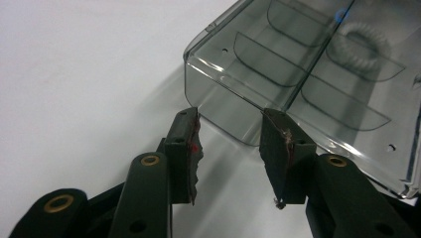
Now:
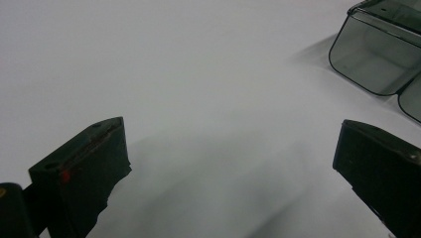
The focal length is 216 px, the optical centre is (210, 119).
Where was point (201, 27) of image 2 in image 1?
[10, 70]
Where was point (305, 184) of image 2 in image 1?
out of view
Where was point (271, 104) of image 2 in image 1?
hidden
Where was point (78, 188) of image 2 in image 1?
on the gripper
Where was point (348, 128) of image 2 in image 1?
on the gripper
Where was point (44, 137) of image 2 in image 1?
out of view
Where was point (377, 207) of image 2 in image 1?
on the gripper
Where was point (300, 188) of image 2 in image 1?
out of view
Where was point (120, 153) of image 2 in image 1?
on the gripper
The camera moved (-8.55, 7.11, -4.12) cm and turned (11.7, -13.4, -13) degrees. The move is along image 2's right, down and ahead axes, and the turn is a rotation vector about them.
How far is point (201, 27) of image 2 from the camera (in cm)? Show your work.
Same point in image 1: (10, 70)
Lens distortion: small
Corrected for the turn = (10, 70) rotated by (-11.7, 13.4, 13) degrees = (101, 88)
Shift in x = 101 - 201 = -100 px
Pixels from centre = 101 - 210 = -109 px
Depth = (focal length · move right - pixels from centre · move ahead) / shift = (216 · (-8.55) - (-109) · (-4.12)) / (-100) = (-1846.8 - 449.08) / (-100) = -2295.88 / (-100) = 23.0 cm
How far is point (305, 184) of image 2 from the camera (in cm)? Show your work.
Same point in image 1: out of view, so can't triangulate
Depth ≈ 12.2 cm
